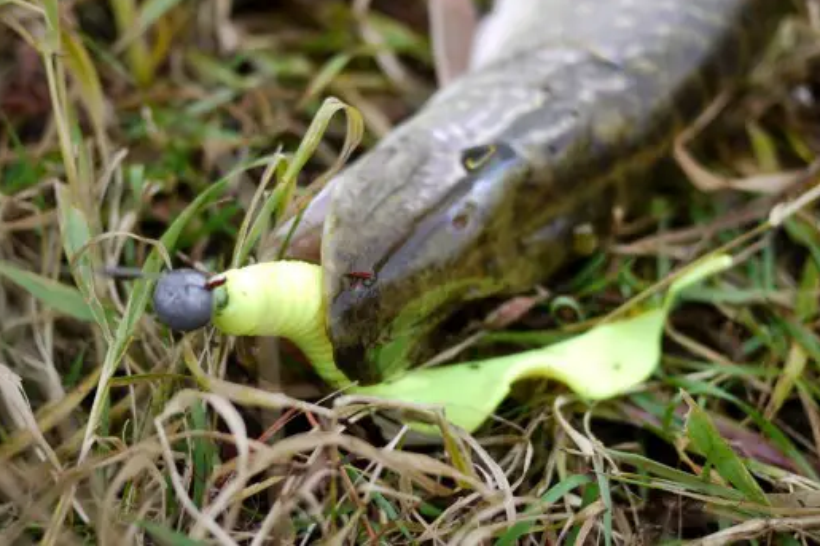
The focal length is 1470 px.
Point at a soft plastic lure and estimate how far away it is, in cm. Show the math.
Pixel: (446, 384)
Edges: (155, 308), (656, 365)
Size in the image = √((656 − 155)² + (365 − 308)²) = 504 px
Actual size ≈ 10.0 cm
Distance from the camera = focal length × actual size / size in the image = 1470 × 10.0 / 504 = 29.2 cm
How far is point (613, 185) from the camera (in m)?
0.34
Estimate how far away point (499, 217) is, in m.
0.30
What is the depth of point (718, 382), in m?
0.32
